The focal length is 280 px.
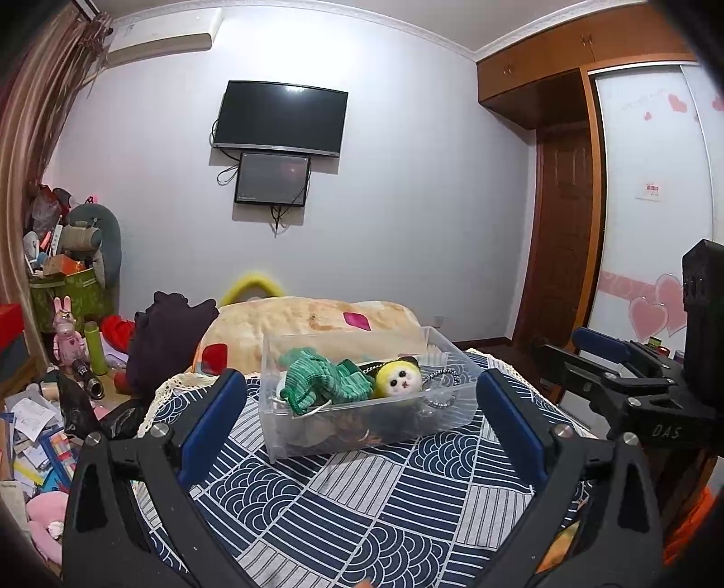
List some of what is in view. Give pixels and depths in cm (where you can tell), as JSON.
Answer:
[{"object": "patterned blue-and-white cloth", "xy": [362, 511], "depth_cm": 19.5}, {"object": "clear plastic bin", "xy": [362, 430]}]

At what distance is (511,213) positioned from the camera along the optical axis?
2.078 meters

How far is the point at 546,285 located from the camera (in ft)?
6.465

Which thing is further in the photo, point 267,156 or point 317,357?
point 267,156

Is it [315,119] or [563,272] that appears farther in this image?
[563,272]

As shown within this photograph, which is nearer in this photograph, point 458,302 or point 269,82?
point 269,82

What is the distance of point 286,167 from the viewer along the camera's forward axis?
1378mm

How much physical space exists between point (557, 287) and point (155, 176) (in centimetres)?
292.7

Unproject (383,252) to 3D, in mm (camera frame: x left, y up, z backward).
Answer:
(-133, 260, -1774)

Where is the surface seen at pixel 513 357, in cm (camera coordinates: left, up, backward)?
(-130.2, -55.6, -210.6)

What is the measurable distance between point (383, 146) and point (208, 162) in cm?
107.2

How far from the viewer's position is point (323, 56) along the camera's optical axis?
4.270 feet

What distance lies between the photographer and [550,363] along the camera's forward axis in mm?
124

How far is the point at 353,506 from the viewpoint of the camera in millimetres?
200

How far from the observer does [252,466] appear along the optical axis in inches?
9.07

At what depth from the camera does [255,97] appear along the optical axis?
3.972 ft

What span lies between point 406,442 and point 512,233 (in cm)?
233.3

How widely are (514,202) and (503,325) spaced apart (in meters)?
1.130
